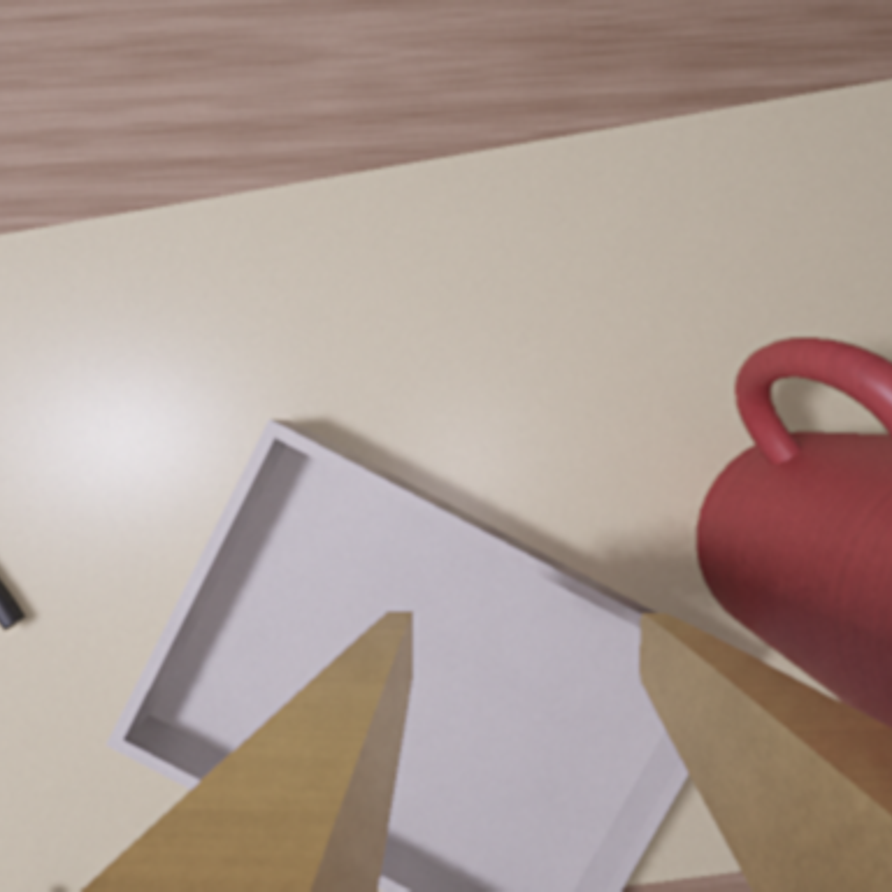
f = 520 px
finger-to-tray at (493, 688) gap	8 cm
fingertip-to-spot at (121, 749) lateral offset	Left by 13 cm
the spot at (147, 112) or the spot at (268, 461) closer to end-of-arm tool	The spot at (268, 461)
